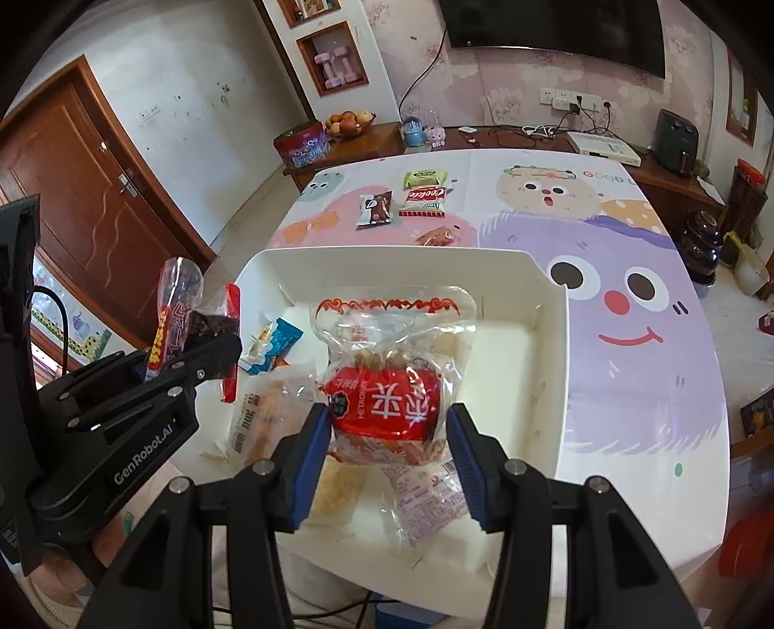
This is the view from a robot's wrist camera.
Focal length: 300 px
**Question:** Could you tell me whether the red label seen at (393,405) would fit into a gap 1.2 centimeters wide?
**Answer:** no

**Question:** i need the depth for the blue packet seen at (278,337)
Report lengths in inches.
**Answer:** Close to 12.4 inches.

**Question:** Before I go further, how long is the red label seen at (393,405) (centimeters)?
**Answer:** Approximately 4.3 centimeters.

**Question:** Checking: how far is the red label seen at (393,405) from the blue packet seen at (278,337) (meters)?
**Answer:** About 0.243 meters.

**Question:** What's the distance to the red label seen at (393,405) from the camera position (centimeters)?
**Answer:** The depth is 10.6 centimeters.

